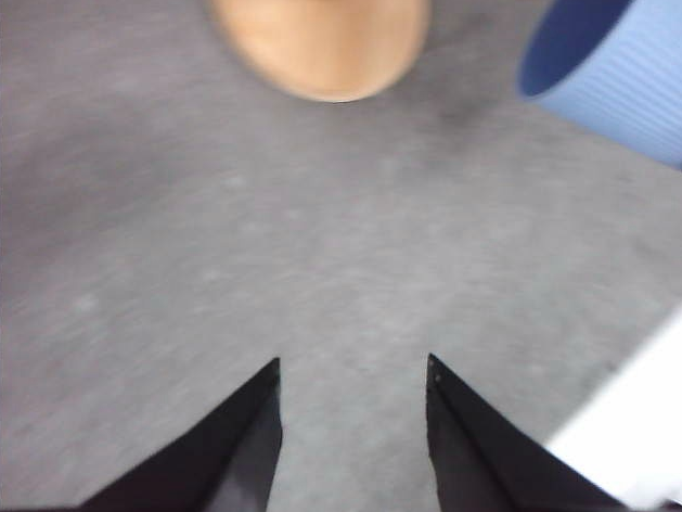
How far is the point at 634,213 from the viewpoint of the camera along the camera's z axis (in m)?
0.429

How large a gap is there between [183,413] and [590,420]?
32.5cm

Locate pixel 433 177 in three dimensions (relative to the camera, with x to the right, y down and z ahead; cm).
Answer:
(7.2, -6.1, 38.1)

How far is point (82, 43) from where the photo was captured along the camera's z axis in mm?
321

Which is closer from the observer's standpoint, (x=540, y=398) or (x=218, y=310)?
(x=218, y=310)

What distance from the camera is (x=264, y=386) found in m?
0.109

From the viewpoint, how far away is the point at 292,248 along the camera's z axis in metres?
0.353

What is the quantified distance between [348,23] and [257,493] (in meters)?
0.332

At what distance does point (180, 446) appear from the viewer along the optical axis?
0.281ft

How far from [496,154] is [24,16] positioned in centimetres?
34.0

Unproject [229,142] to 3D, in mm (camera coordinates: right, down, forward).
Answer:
(-77, -78, 343)

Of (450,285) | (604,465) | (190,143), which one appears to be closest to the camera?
(190,143)

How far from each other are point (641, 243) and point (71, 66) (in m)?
0.464

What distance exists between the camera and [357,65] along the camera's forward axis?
1.164 ft

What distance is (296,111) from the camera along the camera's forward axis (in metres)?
0.355

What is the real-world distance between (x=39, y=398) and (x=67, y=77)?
0.202m

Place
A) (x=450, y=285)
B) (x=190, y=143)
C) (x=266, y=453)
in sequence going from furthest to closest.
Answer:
1. (x=450, y=285)
2. (x=190, y=143)
3. (x=266, y=453)

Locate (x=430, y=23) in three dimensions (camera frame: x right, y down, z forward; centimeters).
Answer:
(7.0, -18.1, 38.3)

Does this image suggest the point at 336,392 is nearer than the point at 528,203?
Yes

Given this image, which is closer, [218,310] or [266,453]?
[266,453]

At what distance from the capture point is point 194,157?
337 millimetres

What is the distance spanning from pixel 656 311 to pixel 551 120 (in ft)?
0.637

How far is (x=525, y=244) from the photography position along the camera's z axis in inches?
15.76
